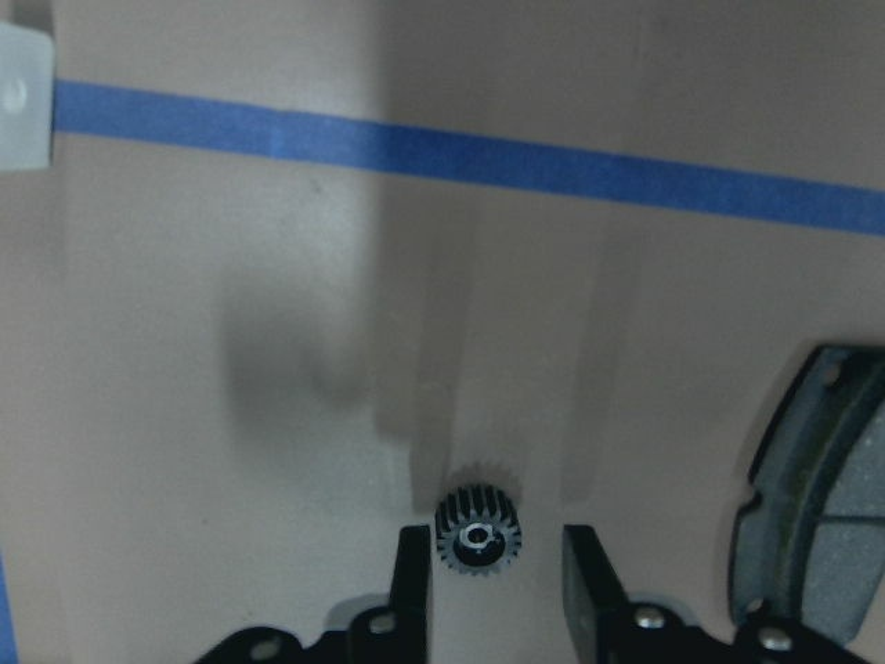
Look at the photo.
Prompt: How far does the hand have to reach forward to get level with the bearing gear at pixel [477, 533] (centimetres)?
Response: 0.6

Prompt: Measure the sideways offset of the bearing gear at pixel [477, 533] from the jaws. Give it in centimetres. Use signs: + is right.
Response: -0.4

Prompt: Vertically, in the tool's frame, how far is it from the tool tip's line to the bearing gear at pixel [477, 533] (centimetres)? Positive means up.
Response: +0.6

